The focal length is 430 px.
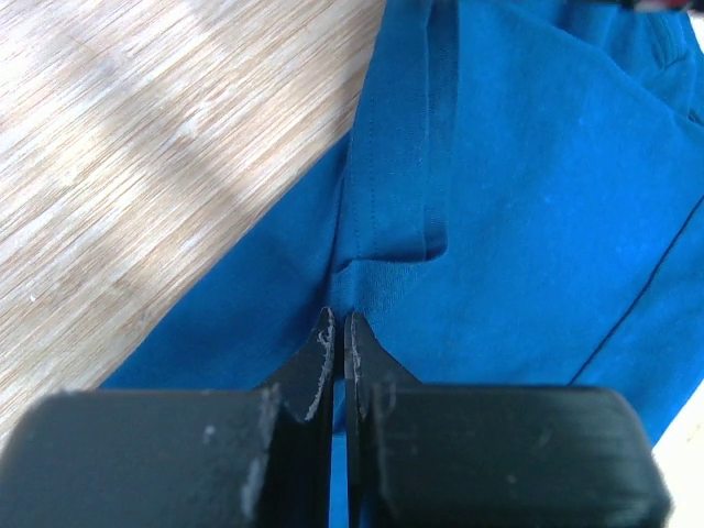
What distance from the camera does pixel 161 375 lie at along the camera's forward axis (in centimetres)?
13.8

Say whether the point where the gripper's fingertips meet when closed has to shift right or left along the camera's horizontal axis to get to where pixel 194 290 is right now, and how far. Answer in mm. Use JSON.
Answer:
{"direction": "left", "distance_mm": 48}

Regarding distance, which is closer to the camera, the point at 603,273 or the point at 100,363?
the point at 100,363

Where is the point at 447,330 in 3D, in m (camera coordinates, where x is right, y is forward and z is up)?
(0.037, 0.170, -0.025)

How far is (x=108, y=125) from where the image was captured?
0.13 m

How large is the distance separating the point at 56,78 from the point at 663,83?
0.24m

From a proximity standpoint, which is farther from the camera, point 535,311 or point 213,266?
point 535,311

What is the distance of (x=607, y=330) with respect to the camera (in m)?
0.19

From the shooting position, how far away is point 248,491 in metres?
0.03

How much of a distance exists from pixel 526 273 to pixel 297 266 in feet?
0.31

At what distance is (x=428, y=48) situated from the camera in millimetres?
154

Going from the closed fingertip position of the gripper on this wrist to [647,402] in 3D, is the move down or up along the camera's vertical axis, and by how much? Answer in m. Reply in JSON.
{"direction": "down", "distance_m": 0.042}

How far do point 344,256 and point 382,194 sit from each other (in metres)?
0.03

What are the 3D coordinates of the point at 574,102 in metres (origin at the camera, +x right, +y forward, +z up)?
(0.089, 0.172, 0.066)

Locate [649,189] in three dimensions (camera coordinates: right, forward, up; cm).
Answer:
(13.4, 19.3, 3.5)

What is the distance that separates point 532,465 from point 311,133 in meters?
0.14

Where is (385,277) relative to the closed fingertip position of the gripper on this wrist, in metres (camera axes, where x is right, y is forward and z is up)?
(0.015, 0.006, 0.014)

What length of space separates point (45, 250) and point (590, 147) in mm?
202

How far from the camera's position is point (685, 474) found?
240mm

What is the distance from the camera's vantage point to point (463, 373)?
0.17 meters

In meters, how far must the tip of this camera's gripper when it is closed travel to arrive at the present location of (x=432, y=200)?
0.06

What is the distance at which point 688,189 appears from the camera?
0.20m

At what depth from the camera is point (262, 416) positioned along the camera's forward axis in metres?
0.03

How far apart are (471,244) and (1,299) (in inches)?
6.19

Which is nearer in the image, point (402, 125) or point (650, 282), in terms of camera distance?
point (402, 125)
